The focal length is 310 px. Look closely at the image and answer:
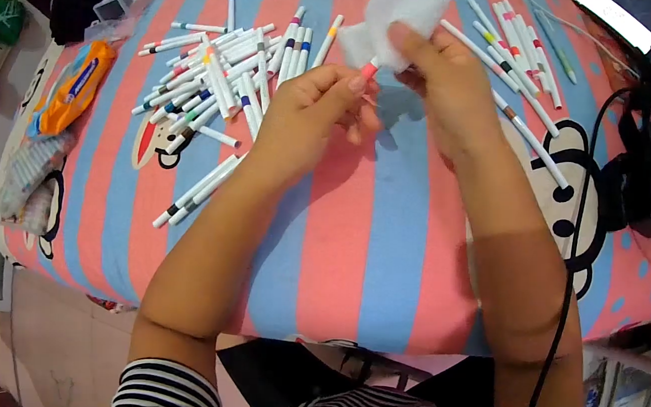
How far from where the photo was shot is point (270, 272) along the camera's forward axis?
29.9cm

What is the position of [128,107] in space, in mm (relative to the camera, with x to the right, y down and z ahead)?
(-292, -145, 377)

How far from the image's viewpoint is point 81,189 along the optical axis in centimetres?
35.8

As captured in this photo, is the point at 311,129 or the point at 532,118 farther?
the point at 532,118

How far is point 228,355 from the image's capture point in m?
0.488

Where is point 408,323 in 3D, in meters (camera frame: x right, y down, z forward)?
(0.081, 0.116, 0.276)

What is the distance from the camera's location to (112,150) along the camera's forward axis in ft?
1.185

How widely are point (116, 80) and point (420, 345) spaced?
1.930 ft

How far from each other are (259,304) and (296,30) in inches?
13.08

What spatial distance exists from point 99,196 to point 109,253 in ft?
0.272

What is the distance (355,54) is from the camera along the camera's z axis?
0.225m

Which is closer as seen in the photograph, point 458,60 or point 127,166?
point 458,60

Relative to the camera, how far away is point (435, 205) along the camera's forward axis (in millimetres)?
277

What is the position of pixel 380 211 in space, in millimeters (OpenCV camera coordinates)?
(51, 8, 284)

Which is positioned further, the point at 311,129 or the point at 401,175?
the point at 401,175

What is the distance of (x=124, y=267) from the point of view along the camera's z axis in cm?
33.4

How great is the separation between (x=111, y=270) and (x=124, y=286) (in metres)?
0.028

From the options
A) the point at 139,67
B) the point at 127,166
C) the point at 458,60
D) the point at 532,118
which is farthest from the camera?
the point at 139,67

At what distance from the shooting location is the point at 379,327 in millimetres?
285

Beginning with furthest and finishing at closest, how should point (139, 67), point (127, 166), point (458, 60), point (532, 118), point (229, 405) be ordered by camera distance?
1. point (229, 405)
2. point (139, 67)
3. point (127, 166)
4. point (532, 118)
5. point (458, 60)

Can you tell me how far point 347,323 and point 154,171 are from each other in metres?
0.291

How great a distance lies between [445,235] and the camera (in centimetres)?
27.0

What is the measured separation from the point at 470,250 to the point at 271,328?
0.224 m
